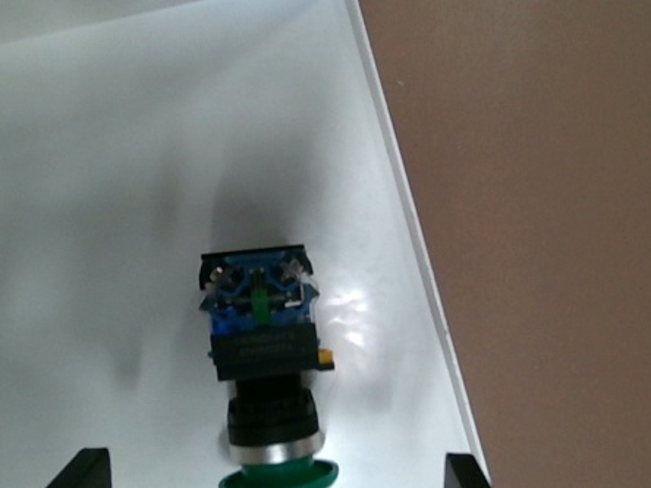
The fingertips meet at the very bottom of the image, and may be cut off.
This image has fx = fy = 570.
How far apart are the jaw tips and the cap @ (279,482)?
25 mm
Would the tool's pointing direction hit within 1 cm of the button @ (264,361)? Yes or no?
no
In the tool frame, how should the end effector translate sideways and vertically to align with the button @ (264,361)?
7 mm left / 24 mm up
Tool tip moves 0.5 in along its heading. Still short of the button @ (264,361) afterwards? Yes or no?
yes
